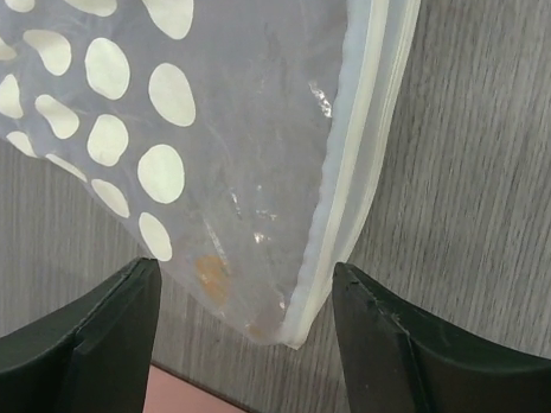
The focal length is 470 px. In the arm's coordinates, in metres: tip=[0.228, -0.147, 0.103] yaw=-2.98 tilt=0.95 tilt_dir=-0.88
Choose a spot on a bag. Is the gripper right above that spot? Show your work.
Bag: at (205, 72)
Going straight down, the gripper lands at: (349, 239)
Error right in the image: about -0.069 m
Error up in the image: about 0.080 m
Image right, in the arm's axes = (cos(yaw), sin(yaw)) = (cos(-2.98), sin(-2.98)) = (-0.987, -0.161)
Image up, in the arm's axes = (-sin(yaw), cos(yaw)) = (0.161, -0.987)
Move = error right * image right + error up * image up = -0.069 * (-0.987, -0.161) + 0.080 * (0.161, -0.987) = (0.081, -0.068) m
Target = tip + move = (0.228, -0.147) + (0.081, -0.068) = (0.309, -0.215) m
Distance to move = sqrt(0.081^2 + (-0.068)^2) = 0.106 m
Lined up (within 0.02 m)? 0.106 >= 0.02, so no
